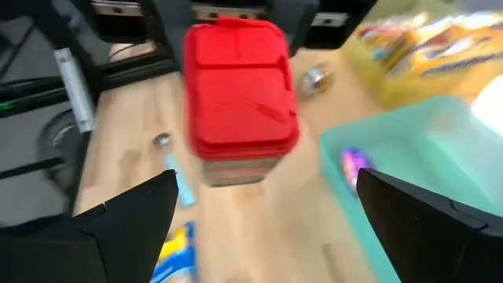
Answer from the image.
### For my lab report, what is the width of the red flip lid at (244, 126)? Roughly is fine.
4 centimetres

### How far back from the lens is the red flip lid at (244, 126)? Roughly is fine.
10 centimetres

